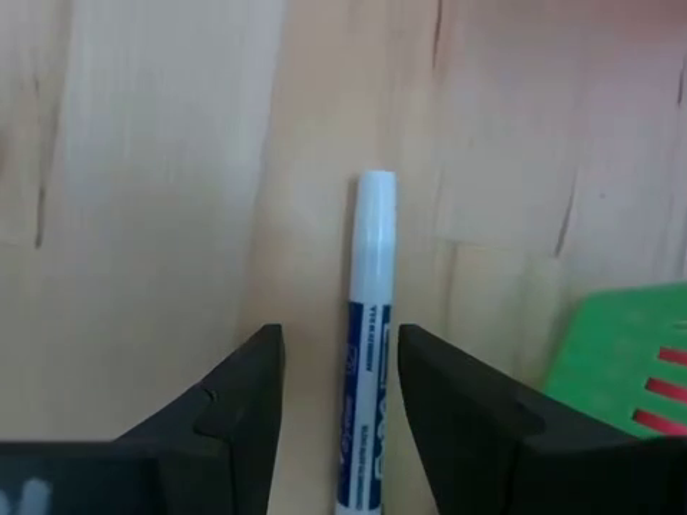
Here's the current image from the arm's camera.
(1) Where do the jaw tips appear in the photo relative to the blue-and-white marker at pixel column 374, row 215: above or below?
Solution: Below
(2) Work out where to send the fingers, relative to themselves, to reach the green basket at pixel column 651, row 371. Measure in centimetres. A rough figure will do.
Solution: Right 7 cm, then down 0 cm, then back 1 cm
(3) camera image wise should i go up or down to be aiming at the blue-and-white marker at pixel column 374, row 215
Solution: Up
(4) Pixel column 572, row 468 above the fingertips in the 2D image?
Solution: No
